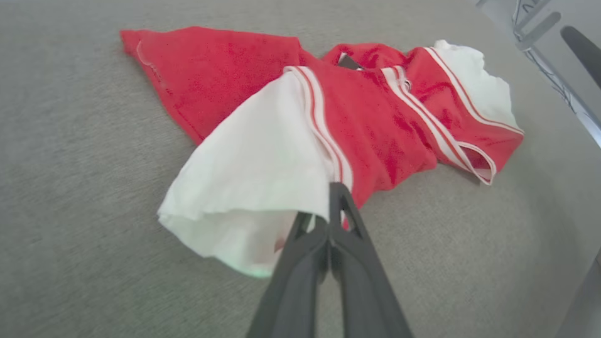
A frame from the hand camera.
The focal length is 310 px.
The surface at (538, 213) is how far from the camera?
The depth is 32.2 centimeters.
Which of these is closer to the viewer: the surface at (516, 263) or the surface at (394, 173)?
It's the surface at (394, 173).
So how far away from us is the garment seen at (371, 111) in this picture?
I'd estimate 24.4 centimeters.
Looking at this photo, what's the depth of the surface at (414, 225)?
Estimated at 25.2 centimeters.
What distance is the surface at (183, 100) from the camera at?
The depth is 22.5 centimeters.
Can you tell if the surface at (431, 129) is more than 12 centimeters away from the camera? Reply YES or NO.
YES
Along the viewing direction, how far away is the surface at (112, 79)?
It's 22.0 centimeters away.
